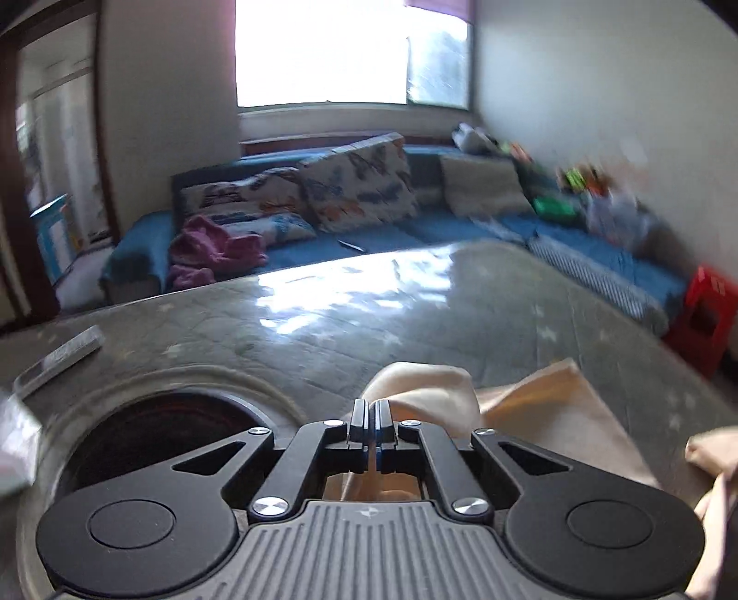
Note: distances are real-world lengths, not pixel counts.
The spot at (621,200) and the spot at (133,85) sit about 2.8 m from each other.
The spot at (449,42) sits 2.3 m from the camera.
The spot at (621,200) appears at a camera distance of 1.5 m.
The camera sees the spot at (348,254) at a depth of 1.4 m.
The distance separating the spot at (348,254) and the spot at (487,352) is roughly 1.1 m.
